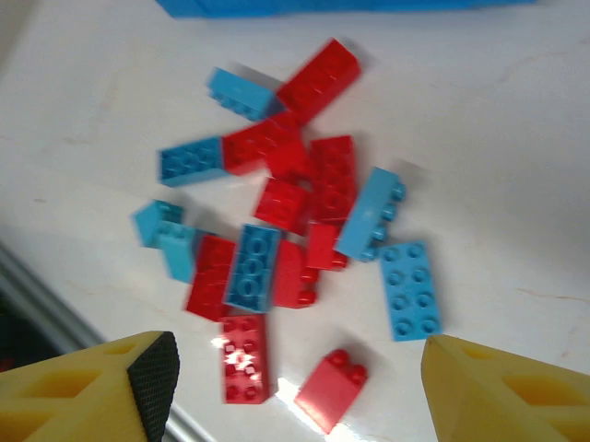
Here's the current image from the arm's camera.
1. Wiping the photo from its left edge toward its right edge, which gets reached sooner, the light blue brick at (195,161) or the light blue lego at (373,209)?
The light blue brick.
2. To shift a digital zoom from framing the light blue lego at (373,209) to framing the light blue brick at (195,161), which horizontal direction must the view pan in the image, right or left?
Left.
